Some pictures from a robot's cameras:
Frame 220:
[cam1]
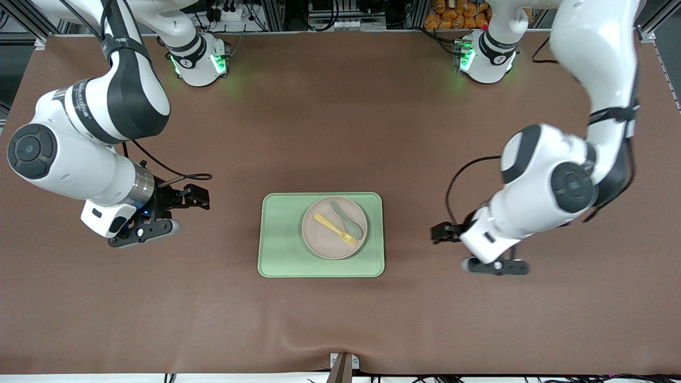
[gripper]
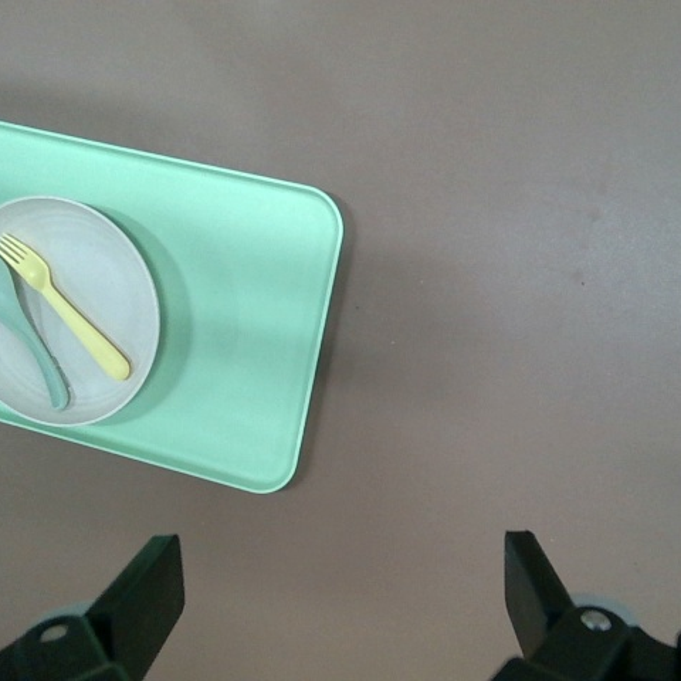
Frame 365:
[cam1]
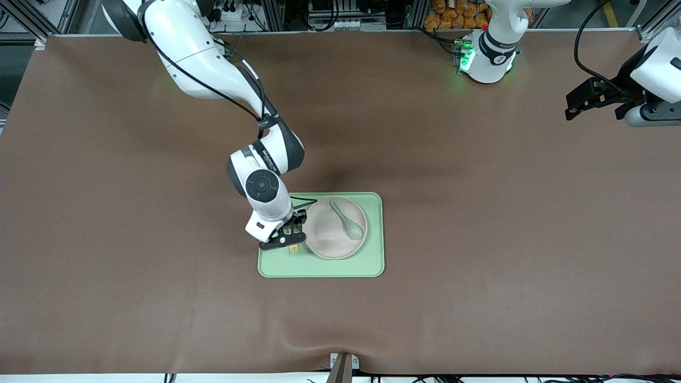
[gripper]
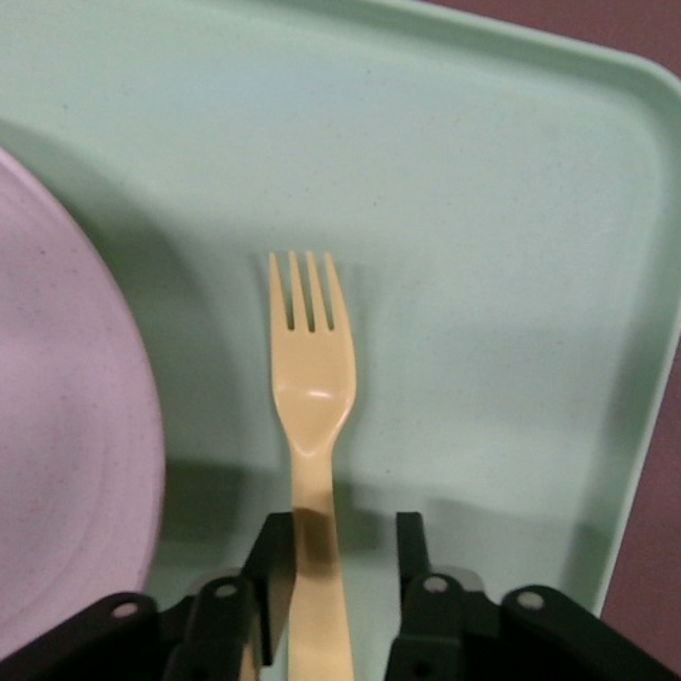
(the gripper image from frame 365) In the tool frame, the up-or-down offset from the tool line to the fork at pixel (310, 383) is 5 cm up.
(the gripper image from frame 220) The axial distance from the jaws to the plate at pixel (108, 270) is 33 cm.
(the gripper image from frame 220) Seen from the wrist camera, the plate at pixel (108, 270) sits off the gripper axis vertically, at 9 cm up.
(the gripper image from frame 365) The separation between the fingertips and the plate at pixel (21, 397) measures 11 cm.
